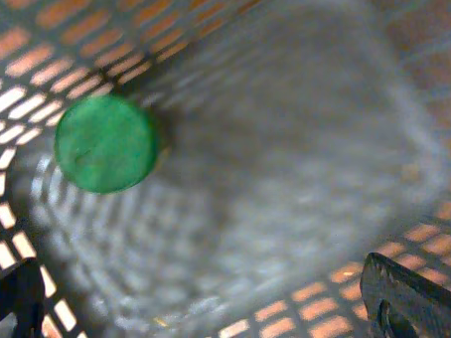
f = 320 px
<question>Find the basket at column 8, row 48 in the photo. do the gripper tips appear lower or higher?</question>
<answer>The gripper tips are lower in the photo.</answer>
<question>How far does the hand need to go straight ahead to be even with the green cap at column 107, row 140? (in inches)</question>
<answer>Along where the gripper points, the separation between its tips and the green cap at column 107, row 140 is 4.9 inches.</answer>
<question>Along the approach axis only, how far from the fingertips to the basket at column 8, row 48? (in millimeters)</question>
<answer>The approach depth from the fingertips to the basket at column 8, row 48 is about 100 millimeters.</answer>
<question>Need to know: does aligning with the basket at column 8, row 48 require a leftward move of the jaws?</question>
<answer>Yes</answer>
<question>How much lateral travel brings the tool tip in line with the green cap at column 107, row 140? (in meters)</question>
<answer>The sideways correction needed to align the end effector with the green cap at column 107, row 140 is 0.063 meters to the left.</answer>
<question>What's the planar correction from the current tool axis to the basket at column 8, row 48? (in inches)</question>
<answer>To center the basket at column 8, row 48 on the tool axis, the gripper moves 3.9 inches to the left and 2.0 inches up.</answer>
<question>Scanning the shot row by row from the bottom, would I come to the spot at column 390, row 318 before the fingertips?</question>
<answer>Yes.</answer>
